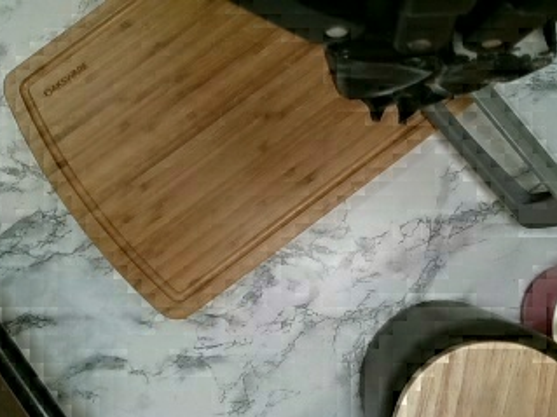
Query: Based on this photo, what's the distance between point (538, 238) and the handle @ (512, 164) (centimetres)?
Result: 7.6 cm
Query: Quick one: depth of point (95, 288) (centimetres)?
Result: 53.7 cm
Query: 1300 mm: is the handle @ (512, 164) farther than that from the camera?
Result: no
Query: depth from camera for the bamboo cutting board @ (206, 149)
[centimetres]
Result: 52.2 cm
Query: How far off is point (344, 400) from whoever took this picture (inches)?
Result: 20.3 in
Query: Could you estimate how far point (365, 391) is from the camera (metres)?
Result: 0.487 m
